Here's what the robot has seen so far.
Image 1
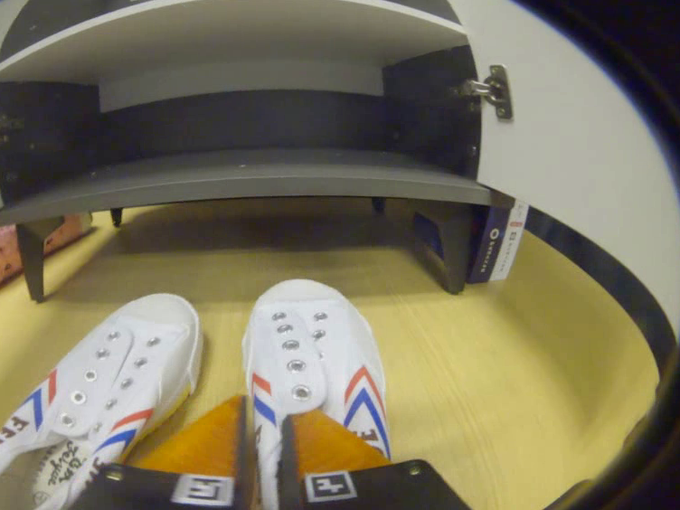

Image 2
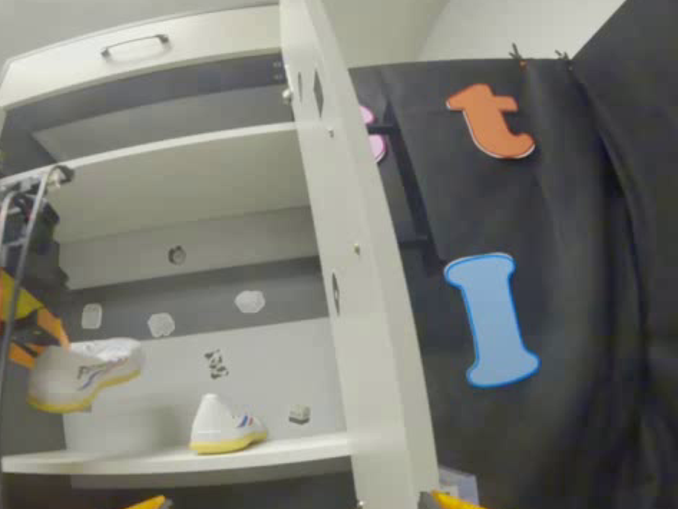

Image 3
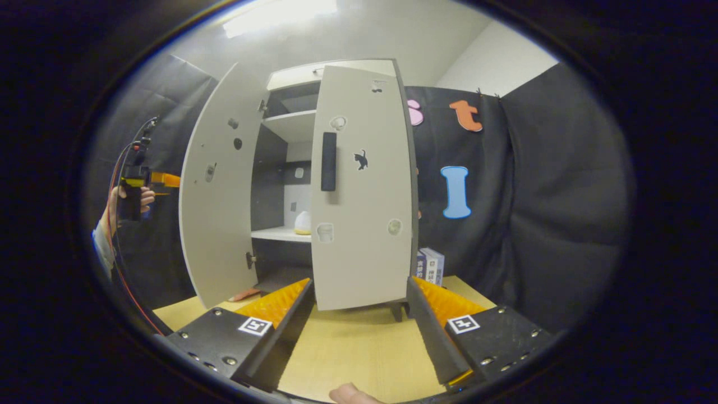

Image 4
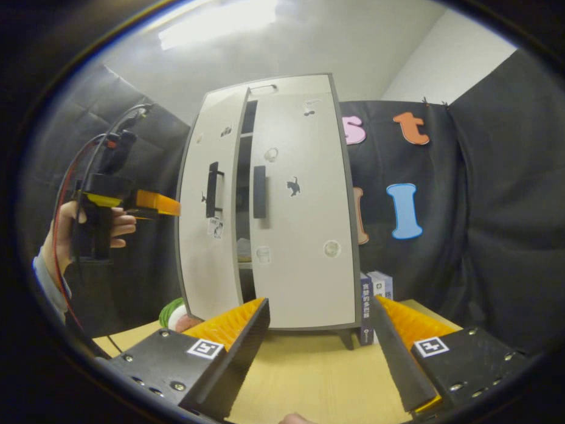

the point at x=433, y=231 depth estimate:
78.7cm
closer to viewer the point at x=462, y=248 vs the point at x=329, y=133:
the point at x=329, y=133
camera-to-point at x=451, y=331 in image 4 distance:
5.6cm
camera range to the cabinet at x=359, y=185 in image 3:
42.2cm
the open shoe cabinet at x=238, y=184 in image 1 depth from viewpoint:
17.5cm
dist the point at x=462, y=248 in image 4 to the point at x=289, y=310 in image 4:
104.1cm
